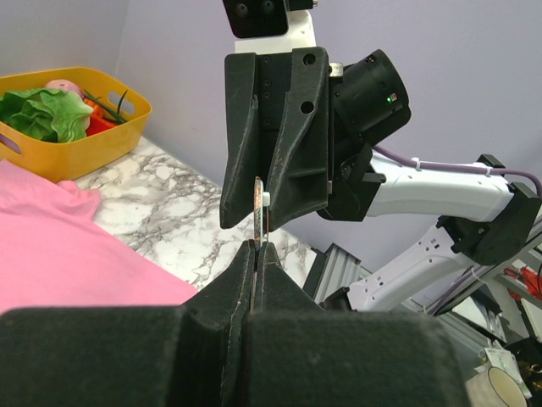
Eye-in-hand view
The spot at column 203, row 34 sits 768mm from the camera.
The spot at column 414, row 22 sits 616mm from the camera.
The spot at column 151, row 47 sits 821mm from the camera.
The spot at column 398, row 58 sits 651mm from the camera.
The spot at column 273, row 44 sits 228mm from the camera.
